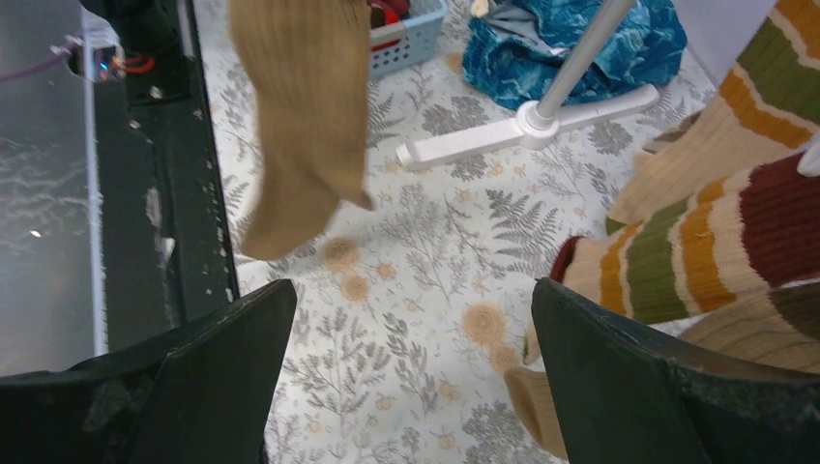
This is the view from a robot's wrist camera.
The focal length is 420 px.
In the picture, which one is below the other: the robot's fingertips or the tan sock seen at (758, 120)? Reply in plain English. The robot's fingertips appear below the tan sock seen at (758, 120) in the picture.
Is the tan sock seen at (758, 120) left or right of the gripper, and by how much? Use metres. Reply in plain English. Centering the tool tip on the tan sock seen at (758, 120) calls for a sideways translation of 0.244 m right.
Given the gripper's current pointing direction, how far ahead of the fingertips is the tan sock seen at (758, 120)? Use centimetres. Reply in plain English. Measured along the approach axis, the fingertips are short of the tan sock seen at (758, 120) by 16.9 cm.
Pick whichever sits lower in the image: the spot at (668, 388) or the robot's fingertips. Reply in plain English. The spot at (668, 388) is lower in the image.
